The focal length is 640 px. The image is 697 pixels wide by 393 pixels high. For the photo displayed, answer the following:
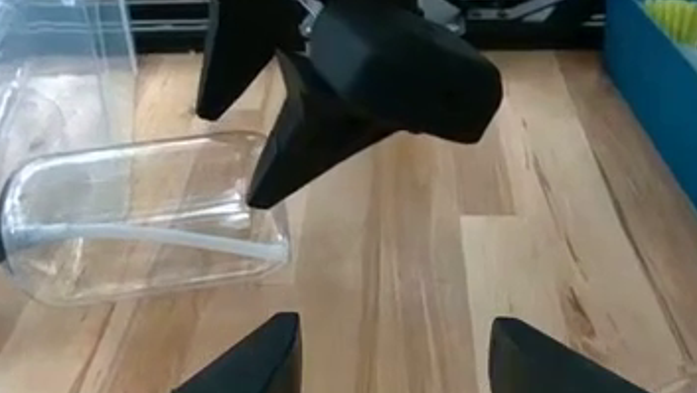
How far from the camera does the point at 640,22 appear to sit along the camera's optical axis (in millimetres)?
419

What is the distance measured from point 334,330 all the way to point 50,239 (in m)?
0.14

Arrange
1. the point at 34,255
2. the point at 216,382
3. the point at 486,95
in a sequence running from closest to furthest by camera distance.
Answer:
the point at 216,382
the point at 486,95
the point at 34,255

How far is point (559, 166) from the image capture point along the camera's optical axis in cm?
40.1

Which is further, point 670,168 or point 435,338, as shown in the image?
point 670,168

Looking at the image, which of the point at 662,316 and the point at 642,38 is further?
the point at 642,38

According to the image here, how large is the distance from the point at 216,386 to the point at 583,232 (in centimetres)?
31.4

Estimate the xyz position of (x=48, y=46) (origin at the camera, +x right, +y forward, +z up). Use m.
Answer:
(-0.137, 0.296, 0.068)

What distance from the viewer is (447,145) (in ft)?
1.39

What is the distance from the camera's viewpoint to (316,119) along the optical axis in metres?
0.24

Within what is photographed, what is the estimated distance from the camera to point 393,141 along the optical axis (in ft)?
1.41

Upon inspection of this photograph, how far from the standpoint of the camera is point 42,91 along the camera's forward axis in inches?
12.33

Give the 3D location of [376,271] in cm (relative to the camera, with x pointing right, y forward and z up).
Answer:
(1.4, 33.3, -3.9)

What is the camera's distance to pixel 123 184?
12.02 inches

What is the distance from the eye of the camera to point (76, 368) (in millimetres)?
290

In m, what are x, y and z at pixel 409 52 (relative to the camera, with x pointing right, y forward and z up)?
(0.018, 0.191, 0.042)

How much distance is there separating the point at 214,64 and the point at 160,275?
108 mm

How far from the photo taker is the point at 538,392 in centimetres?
8.5

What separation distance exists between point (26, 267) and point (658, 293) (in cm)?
30.3

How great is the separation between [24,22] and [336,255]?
18.3cm

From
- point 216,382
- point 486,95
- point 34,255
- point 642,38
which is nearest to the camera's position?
point 216,382

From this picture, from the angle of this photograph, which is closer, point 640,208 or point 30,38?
point 30,38

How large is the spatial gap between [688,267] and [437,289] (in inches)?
5.18
